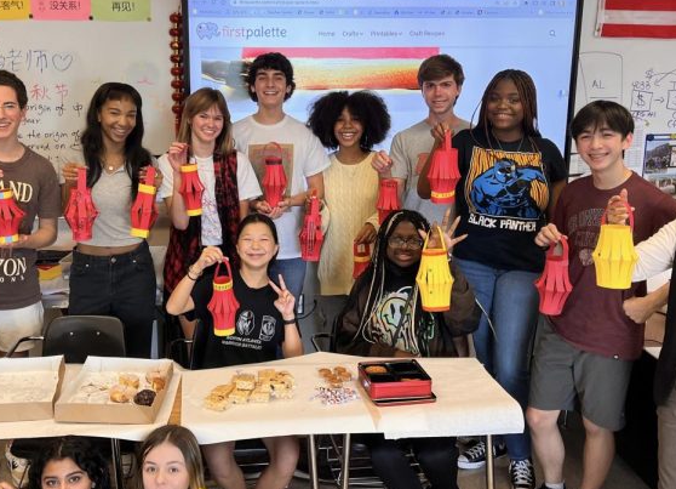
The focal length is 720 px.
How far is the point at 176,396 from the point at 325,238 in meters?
1.40

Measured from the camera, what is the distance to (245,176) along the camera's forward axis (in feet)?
10.7

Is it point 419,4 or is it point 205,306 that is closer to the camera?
point 205,306

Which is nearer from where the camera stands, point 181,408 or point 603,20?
point 181,408

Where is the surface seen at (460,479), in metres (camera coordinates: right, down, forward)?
(0.58, 1.12, 3.49)

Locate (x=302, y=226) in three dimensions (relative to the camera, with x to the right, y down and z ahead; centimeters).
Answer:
(-17, -9, 344)

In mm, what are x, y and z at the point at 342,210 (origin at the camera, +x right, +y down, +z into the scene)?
(18, -171, 3618)

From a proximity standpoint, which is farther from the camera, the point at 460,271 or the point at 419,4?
the point at 419,4

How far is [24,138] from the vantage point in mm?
4048

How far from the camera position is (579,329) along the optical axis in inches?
113

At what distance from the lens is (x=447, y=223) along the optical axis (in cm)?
332

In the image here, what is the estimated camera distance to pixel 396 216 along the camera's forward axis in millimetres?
3035

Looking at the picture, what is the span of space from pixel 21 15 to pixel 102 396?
2.56 metres

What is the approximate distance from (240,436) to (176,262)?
1218 millimetres

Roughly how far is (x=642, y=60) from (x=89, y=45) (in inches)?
133

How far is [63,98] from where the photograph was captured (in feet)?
13.3

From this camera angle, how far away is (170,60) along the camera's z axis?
4104mm

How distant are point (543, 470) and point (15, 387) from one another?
222 centimetres

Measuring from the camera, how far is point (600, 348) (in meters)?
2.84

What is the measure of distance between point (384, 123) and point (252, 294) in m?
1.69

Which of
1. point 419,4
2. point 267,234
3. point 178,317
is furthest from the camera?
point 419,4

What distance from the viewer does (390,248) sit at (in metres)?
3.03

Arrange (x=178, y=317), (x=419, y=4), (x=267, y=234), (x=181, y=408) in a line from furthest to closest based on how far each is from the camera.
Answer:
(x=419, y=4), (x=178, y=317), (x=267, y=234), (x=181, y=408)
